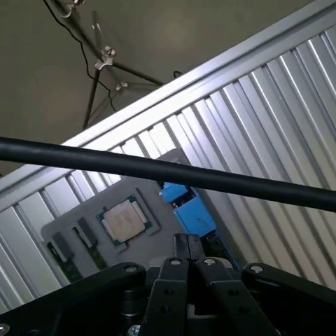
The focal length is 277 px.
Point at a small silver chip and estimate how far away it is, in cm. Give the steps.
Location: (125, 220)
Edges: (107, 231), (141, 210)
Size in the image = √((141 - 107)² + (231 - 210)²) = 40 px
Physical size ≈ 4.9 cm
Distance = focal length × physical size / size in the image = 277 × 4.9 / 40 = 33.9 cm
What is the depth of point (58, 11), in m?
0.503
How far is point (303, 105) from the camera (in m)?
0.344
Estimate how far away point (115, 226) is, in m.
0.330
